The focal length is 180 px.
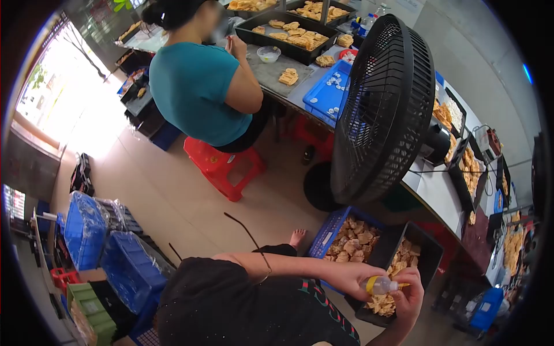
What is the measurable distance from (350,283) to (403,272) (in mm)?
102

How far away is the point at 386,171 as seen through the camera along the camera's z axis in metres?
0.191

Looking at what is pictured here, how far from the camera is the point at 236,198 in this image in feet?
4.092

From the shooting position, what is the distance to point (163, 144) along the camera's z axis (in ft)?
4.184

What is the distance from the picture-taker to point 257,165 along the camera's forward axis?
1.182 m

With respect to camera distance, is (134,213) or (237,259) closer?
(237,259)

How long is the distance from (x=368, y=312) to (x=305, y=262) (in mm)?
747

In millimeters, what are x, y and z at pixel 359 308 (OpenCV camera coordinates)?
(379, 590, 569)

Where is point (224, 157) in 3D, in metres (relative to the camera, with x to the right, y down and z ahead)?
(-0.261, -0.104, 0.885)

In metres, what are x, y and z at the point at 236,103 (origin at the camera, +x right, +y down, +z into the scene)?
(-0.119, -0.229, 0.502)

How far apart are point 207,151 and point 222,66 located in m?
0.571

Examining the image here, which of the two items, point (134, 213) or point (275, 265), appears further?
point (134, 213)

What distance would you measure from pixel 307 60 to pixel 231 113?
439mm

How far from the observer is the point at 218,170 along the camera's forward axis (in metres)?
0.891

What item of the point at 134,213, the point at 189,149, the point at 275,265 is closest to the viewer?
the point at 275,265

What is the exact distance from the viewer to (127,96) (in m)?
1.032

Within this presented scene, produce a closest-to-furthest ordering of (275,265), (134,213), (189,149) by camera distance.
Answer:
(275,265) < (189,149) < (134,213)

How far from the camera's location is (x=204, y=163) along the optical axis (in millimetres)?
870

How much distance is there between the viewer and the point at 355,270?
0.266 m

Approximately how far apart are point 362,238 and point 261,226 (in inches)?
27.21

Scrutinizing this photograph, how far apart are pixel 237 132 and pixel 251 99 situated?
18.0 centimetres

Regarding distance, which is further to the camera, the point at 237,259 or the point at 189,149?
the point at 189,149

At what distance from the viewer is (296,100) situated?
658 millimetres
